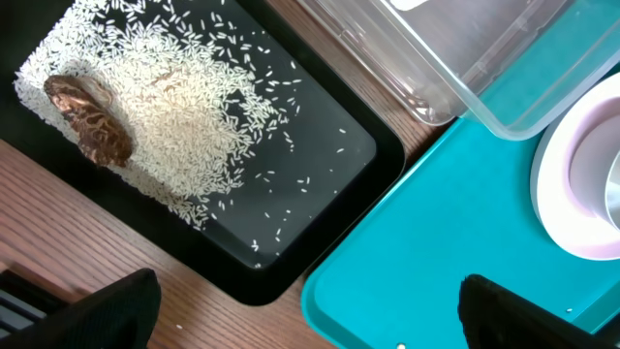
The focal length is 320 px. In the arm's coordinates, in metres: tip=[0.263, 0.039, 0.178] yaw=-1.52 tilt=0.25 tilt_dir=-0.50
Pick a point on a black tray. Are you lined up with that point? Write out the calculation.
Black tray: at (255, 275)
Where the gripper would land: (282, 162)
Gap right in the picture ~ -0.027 m
Gap up in the picture ~ -0.108 m
Picture right, in the arm's axes = (cos(yaw), sin(yaw)) = (cos(-1.52), sin(-1.52)) = (0.051, -0.999)
Picture up, in the arm's axes = (-sin(yaw), cos(yaw)) = (0.999, 0.051)
Move = gap right * picture right + gap up * picture up = -0.027 * (0.051, -0.999) + (-0.108) * (0.999, 0.051) = (-0.109, 0.021) m
Target = tip + move = (0.263, 0.039) + (-0.109, 0.021) = (0.154, 0.060) m
Distance to move = sqrt((-0.109)**2 + 0.021**2) = 0.111 m
Lined up (within 0.02 m)? 0.111 >= 0.02, so no
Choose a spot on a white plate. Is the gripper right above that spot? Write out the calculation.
White plate: at (579, 232)
Where the gripper would land: (282, 162)
Gap right in the picture ~ 0.303 m
Gap up in the picture ~ -0.075 m
Picture right, in the arm's axes = (cos(yaw), sin(yaw)) = (cos(-1.52), sin(-1.52)) = (0.051, -0.999)
Picture up, in the arm's axes = (-sin(yaw), cos(yaw)) = (0.999, 0.051)
Move = gap right * picture right + gap up * picture up = 0.303 * (0.051, -0.999) + (-0.075) * (0.999, 0.051) = (-0.059, -0.307) m
Target = tip + move = (0.263, 0.039) + (-0.059, -0.307) = (0.204, -0.268) m
Distance to move = sqrt((-0.059)**2 + (-0.307)**2) = 0.313 m
Lined up (within 0.02 m)? 0.313 >= 0.02, so no
